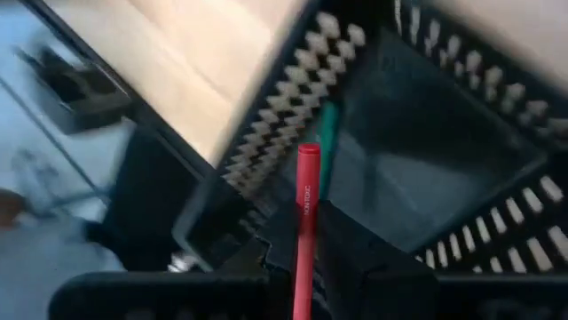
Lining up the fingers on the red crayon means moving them 0.1 cm left and 1.0 cm up.
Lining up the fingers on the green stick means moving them 1.3 cm right and 1.7 cm up.
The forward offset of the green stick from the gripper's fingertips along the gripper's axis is 4.7 cm.
